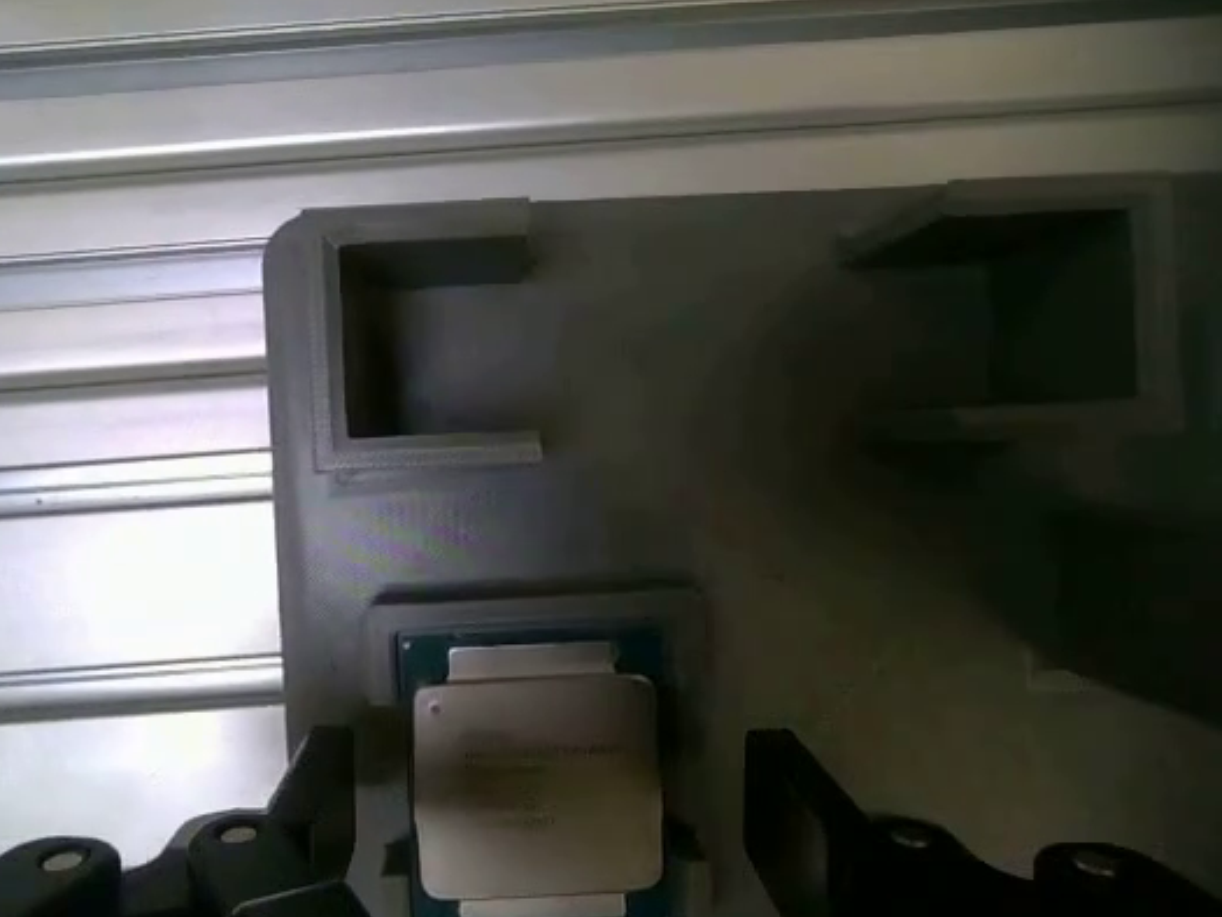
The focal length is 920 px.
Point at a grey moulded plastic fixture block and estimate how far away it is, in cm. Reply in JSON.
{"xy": [1036, 282], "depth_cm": 15.3}
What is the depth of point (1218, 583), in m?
0.129
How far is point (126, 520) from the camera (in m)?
0.174
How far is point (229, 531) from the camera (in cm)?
17.3
